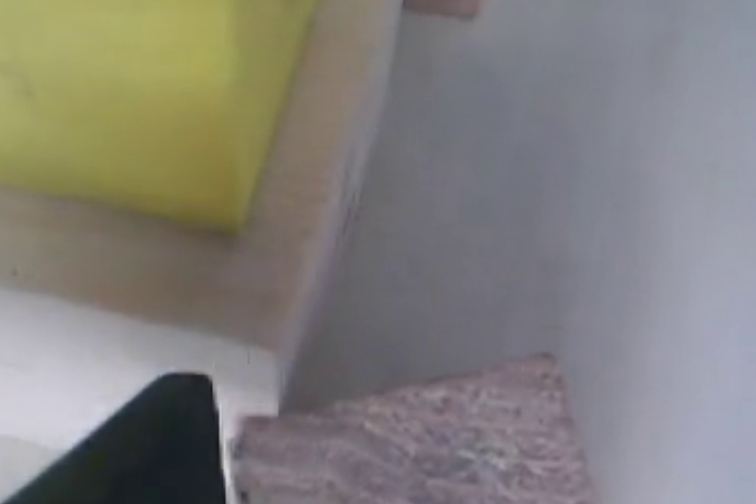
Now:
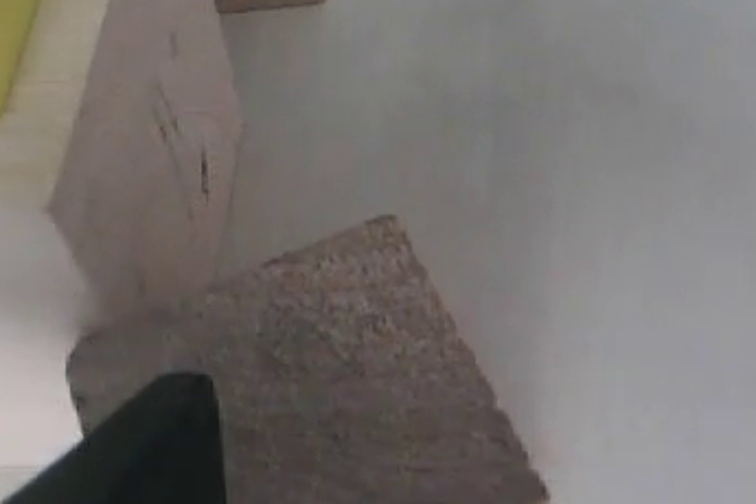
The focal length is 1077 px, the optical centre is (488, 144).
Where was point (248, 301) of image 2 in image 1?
[406, 420]
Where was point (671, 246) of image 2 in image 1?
out of view
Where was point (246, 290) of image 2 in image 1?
[405, 407]
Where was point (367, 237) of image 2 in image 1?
[525, 376]
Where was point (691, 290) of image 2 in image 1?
out of view
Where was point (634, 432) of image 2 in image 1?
out of view
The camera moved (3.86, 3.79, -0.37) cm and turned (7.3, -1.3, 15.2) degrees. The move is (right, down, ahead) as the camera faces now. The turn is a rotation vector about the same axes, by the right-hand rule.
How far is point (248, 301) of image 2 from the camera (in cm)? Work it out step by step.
Match in image 1: (406, 420)
Lens distortion: small
With the camera's turn undone = (406, 420) rotated by (-7.3, 1.3, -15.2) degrees = (524, 579)
Shift in y = 579 - 301 = 278 px
Pixels from centre = 579 - 144 = 435 px
Depth = (focal length * move down - pixels from centre * move ahead) / shift = (1077 * 3.79 - 435 * (-0.37)) / 278 = (4081.83 - (-160.95)) / 278 = 4242.78 / 278 = 15.3 cm
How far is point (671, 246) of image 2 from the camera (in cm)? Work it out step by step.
Match in image 1: out of view, so can't triangulate
Depth: about 21.9 cm
